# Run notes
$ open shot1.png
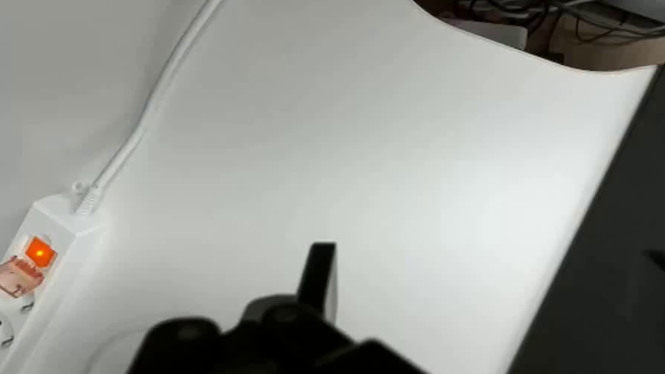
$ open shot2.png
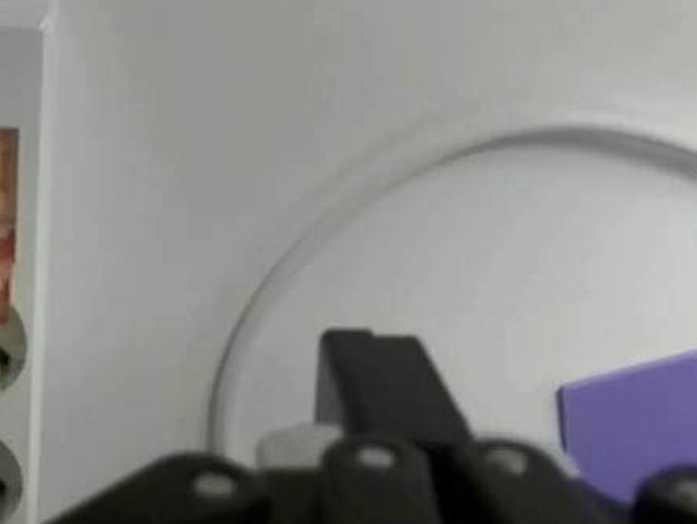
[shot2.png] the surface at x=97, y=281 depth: 0.333 m
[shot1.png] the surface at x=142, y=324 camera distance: 0.525 m
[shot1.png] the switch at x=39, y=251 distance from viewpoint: 0.486 m
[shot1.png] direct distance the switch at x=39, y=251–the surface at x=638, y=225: 0.498 m
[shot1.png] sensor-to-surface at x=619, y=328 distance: 0.443 m
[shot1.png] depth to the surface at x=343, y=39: 0.444 m
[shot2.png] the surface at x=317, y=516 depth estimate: 0.124 m
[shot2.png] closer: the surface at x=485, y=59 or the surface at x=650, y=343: the surface at x=485, y=59
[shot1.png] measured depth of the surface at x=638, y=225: 0.425 m
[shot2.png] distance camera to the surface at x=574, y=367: 0.380 m
